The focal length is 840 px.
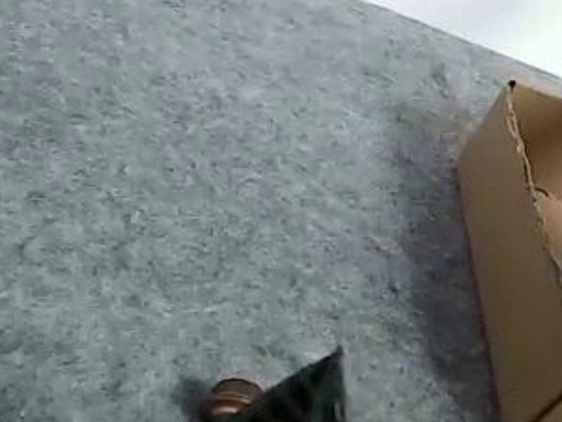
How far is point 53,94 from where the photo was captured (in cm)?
31.9

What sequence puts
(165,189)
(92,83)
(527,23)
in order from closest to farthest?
(165,189)
(92,83)
(527,23)

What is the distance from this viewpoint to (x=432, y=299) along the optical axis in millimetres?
315

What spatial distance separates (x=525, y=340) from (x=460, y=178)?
10.8 centimetres

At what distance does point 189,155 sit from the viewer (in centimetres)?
32.2

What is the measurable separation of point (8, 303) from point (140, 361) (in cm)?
4.0

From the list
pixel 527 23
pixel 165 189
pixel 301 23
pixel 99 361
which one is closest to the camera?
pixel 99 361

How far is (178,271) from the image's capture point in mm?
281

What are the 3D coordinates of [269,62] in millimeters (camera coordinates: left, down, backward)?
(5, -66, -385)

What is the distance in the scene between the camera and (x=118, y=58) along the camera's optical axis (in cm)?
34.7

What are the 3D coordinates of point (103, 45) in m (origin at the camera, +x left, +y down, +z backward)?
(0.069, -0.065, -0.349)

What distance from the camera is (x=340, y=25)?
0.432 m

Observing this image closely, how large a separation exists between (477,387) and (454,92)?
186mm

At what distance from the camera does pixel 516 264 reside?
0.999 feet

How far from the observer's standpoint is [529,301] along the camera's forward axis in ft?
0.948

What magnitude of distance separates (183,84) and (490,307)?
151 millimetres

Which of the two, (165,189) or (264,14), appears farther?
(264,14)

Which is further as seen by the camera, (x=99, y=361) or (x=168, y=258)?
(x=168, y=258)

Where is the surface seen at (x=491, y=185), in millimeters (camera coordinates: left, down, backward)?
(-87, -11, -340)

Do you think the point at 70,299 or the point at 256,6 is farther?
the point at 256,6

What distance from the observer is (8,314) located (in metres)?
0.249

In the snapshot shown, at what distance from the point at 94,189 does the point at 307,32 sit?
163 mm

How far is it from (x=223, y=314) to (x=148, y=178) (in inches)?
2.42
